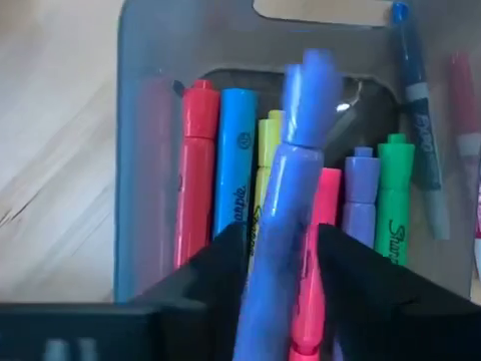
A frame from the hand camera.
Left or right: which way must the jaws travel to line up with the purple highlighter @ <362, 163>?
My answer: right.
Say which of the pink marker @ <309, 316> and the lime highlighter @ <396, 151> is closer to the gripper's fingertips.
The pink marker is the closer one.
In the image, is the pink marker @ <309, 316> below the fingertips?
Yes.
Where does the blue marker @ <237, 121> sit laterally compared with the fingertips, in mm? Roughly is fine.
19 millimetres to the left to line up with the blue marker @ <237, 121>.
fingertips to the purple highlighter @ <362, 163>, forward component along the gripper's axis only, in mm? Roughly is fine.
About 54 millimetres along the axis.
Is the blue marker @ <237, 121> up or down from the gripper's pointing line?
In gripper coordinates, pointing straight at the blue marker @ <237, 121> requires the gripper to move up.
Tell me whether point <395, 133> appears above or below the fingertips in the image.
In the image, point <395, 133> is above the fingertips.
